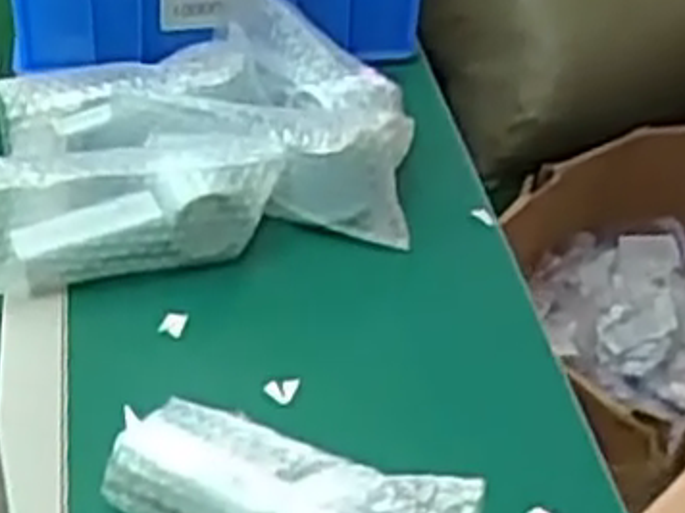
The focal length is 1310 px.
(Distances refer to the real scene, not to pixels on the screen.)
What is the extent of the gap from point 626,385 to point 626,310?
4.04 inches

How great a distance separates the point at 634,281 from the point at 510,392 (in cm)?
76.8

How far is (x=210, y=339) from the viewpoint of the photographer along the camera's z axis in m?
0.831

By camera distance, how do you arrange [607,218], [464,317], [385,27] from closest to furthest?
[464,317] → [385,27] → [607,218]

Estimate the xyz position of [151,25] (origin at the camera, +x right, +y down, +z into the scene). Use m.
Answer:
(-0.158, -0.192, 1.079)

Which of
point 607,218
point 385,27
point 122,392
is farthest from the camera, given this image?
point 607,218

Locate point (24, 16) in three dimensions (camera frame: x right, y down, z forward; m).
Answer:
(-0.266, -0.203, 1.077)

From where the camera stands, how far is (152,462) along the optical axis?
680mm

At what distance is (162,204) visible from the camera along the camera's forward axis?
33.00 inches

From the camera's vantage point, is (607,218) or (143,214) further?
(607,218)

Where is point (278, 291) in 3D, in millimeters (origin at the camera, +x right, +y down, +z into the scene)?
(-43, 22, 864)

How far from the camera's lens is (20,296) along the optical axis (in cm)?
83.1

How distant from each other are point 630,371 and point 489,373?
69.5 cm

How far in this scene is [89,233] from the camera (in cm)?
83.5

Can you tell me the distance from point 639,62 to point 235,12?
1361mm

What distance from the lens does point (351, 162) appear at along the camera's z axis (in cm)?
88.8

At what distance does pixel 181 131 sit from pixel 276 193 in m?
0.075

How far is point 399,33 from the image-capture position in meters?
1.052

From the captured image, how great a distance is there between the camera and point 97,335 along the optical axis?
0.818m

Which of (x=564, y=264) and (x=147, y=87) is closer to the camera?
(x=147, y=87)

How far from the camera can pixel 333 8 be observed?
3.314ft

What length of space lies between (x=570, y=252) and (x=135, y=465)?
102.3cm
